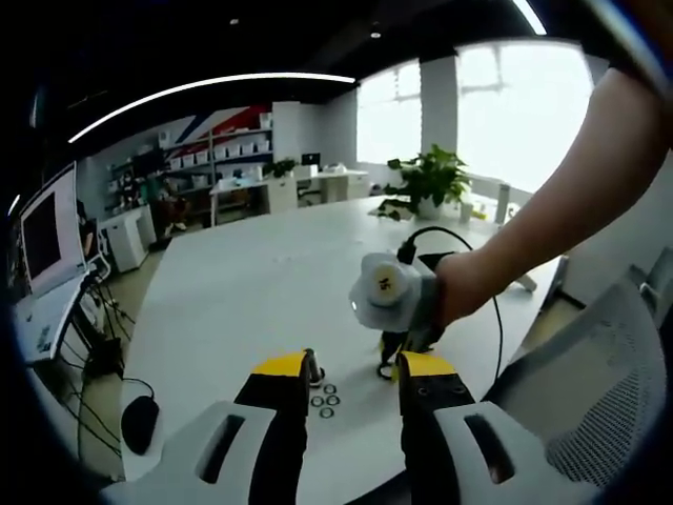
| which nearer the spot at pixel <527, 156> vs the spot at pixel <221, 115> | the spot at pixel <527, 156> |
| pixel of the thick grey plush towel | thick grey plush towel not visible |
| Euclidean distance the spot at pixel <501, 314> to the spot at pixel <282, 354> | 0.5m |
